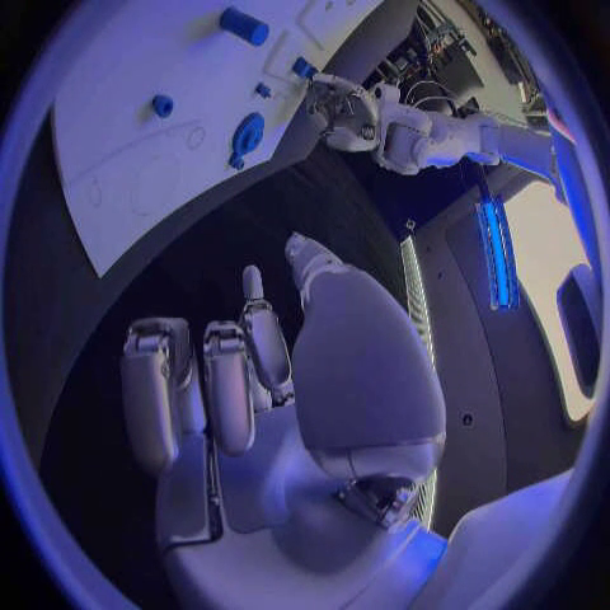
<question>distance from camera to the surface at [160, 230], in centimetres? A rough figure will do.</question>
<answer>~20 cm</answer>
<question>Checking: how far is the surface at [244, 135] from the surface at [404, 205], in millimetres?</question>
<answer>~2957 mm</answer>
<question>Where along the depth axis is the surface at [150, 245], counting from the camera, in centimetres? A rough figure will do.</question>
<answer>~19 cm</answer>
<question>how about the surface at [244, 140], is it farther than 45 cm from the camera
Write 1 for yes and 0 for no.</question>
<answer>0</answer>
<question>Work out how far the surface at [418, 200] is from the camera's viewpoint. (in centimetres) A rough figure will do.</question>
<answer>~215 cm</answer>
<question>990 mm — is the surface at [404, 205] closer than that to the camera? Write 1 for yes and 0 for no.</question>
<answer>0</answer>
